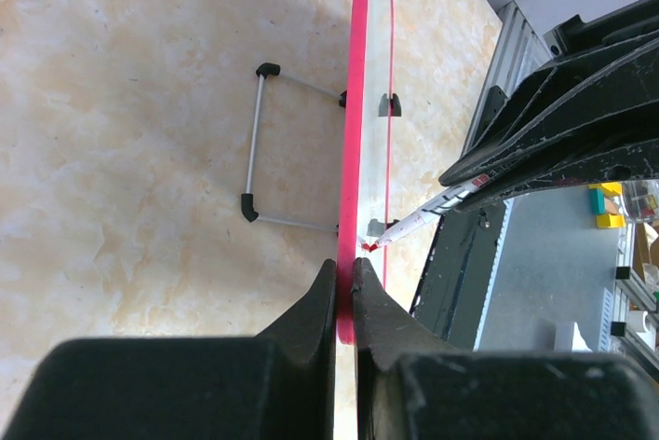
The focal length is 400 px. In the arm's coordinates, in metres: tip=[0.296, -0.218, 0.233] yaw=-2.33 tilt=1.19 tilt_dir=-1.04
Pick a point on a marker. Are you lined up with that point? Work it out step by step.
Marker: pixel (451, 197)
Spot straight below the gripper: (192, 290)
Offset right in the image ≈ 0.080 m
Offset up in the image ≈ 0.044 m
Image right, in the arm's axes = (cos(yaw), sin(yaw)) = (cos(-2.33), sin(-2.33)) = (-0.688, -0.725)
Image up, in the arm's axes = (-sin(yaw), cos(yaw)) = (0.725, -0.688)
Move = offset right * image right + offset up * image up = 0.080 * (-0.688, -0.725) + 0.044 * (0.725, -0.688) = (-0.023, -0.088) m
Target = tip + move = (0.296, -0.218) + (-0.023, -0.088) = (0.273, -0.306) m
Length of the move = sqrt((-0.023)^2 + (-0.088)^2) = 0.091 m
Lined up (within 0.02 m)? 0.091 >= 0.02, so no
